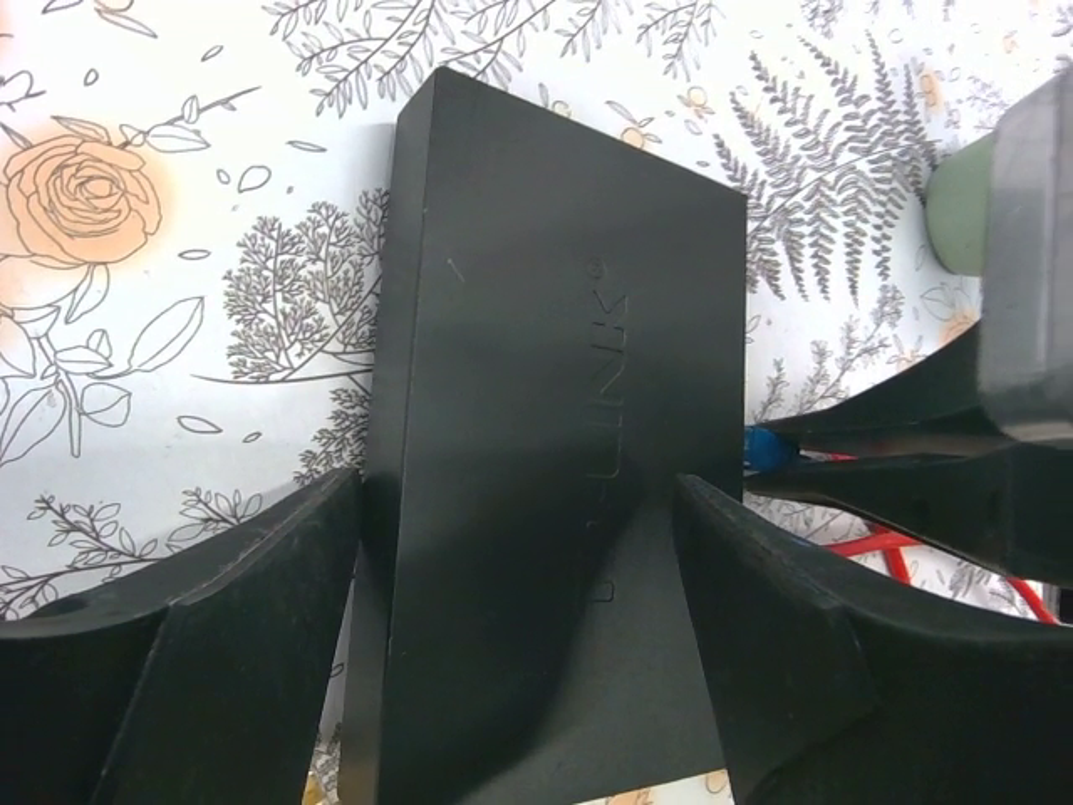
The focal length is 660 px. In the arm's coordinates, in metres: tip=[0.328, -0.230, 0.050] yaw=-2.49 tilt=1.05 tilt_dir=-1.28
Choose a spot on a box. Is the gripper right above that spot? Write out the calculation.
Box: at (554, 420)
Spot straight below the gripper: (517, 488)
Offset right in the image ≈ 0.005 m
Offset up in the image ≈ 0.015 m
Image right, in the arm's axes = (cos(yaw), sin(yaw)) = (cos(-2.49), sin(-2.49)) = (-0.795, -0.606)
Image up, in the arm's axes = (-sin(yaw), cos(yaw)) = (0.606, -0.795)
Move = offset right × image right + offset up × image up = 0.005 × (-0.795, -0.606) + 0.015 × (0.606, -0.795) = (0.005, -0.015) m
New position = tip + move = (0.328, -0.230) + (0.005, -0.015) = (0.333, -0.245) m
Length of the move = √(0.005² + (-0.015)²) = 0.016 m
Lined up (within 0.02 m)? 0.016 < 0.02, so yes
